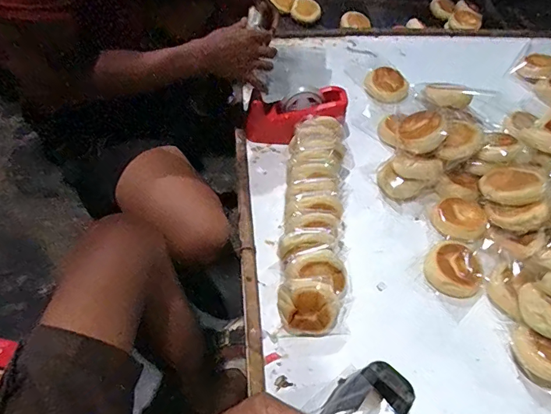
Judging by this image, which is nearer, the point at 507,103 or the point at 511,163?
the point at 511,163

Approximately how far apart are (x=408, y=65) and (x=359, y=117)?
240mm

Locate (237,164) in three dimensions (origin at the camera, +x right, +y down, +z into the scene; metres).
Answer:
(-0.078, -0.087, 0.857)

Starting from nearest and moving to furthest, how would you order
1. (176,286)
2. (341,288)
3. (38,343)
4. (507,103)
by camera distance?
(38,343) < (176,286) < (341,288) < (507,103)

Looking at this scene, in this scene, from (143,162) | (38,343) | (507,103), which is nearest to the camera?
(38,343)

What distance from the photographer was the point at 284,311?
62.4cm

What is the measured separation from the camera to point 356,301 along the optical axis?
69.8 centimetres

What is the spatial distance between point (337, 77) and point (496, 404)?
0.754m

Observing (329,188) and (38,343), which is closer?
(38,343)

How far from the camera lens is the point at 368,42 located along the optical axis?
3.639 ft

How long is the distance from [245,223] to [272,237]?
0.179 feet

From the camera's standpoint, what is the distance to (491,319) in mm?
684

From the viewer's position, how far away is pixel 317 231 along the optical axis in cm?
66.3

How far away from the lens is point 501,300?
2.273 ft

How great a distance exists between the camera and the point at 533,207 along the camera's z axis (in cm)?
72.8

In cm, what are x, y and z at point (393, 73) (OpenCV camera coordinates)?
(28.1, -31.7, 98.7)

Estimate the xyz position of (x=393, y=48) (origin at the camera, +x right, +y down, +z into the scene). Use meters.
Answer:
(0.311, -0.418, 1.096)

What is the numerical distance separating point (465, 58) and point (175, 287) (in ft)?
3.154

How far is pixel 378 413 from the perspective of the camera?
502 millimetres

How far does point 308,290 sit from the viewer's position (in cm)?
61.4

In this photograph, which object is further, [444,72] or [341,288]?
[444,72]

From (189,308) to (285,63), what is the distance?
2.300 feet

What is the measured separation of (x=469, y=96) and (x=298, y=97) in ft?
1.353
